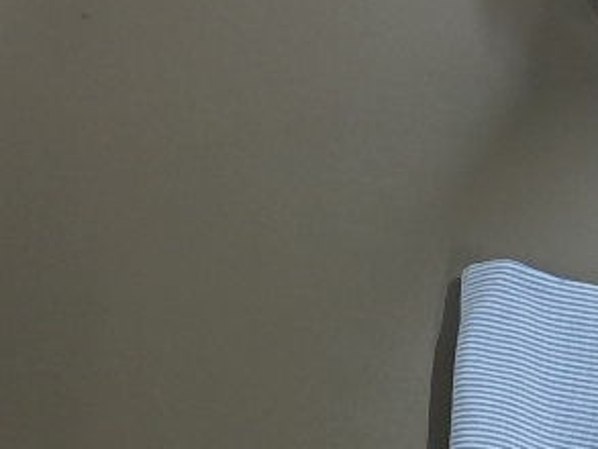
By my estimate, pixel <305, 331> is 363mm from the camera.
By my estimate, pixel <17, 158> is 363mm from the camera.
By my estimate, pixel <182, 184> is 378mm from the camera.
By my estimate, pixel <562, 13> is 487mm from the camera.
By my estimate, pixel <403, 133> is 422mm from the camera.
